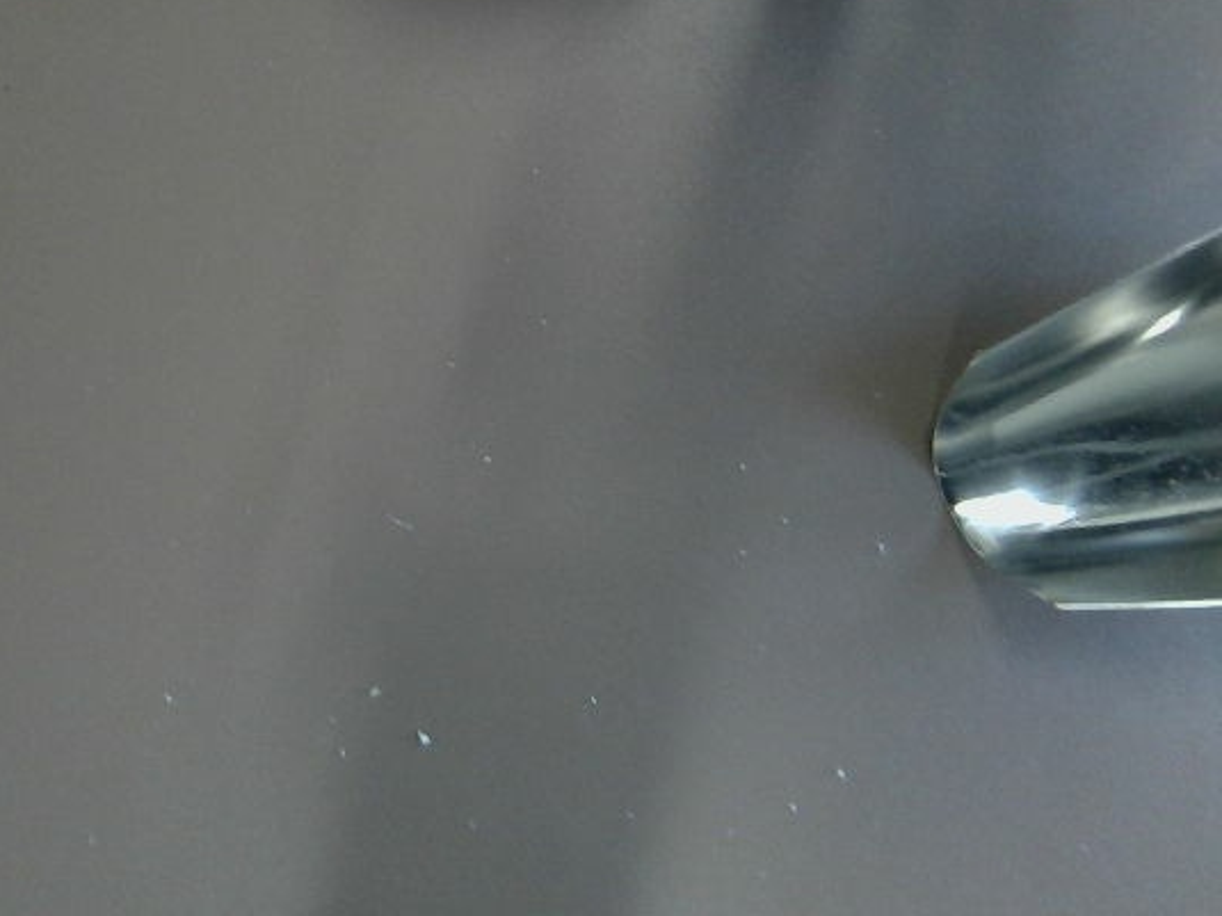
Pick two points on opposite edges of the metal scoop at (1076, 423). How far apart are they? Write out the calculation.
True size ≈ 8.2 cm
Endpoints: (1076, 302), (1076, 608)
Apparent size = 608 − 302 = 306 px
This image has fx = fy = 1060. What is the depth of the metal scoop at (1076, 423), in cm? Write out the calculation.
Distance = focal length × true size / apparent size = 1060 × 8.2 / 306 = 28.4 cm
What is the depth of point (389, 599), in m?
0.317
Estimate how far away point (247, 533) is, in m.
0.326
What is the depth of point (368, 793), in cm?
31.2
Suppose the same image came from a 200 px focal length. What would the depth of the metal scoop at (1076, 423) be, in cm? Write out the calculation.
Distance = focal length × true size / apparent size = 200 × 8.2 / 306 = 5.4 cm
